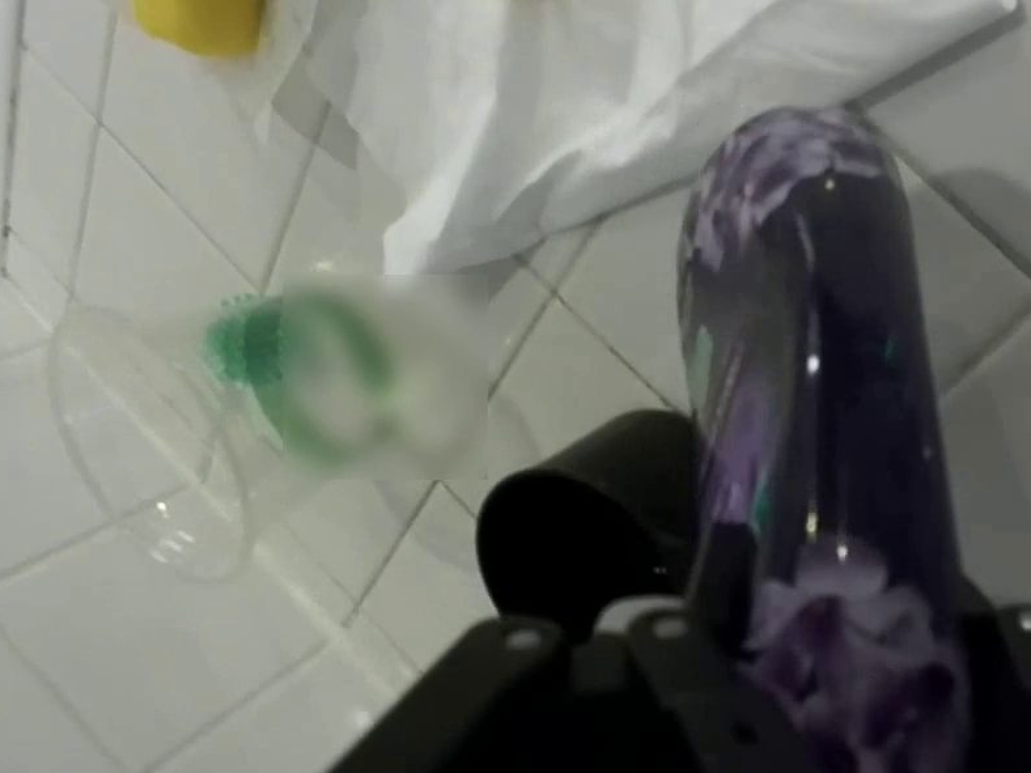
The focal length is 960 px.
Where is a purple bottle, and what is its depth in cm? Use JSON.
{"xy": [824, 488], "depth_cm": 13.8}
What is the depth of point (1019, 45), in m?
0.23
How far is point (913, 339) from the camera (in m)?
0.15
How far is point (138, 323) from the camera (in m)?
0.48
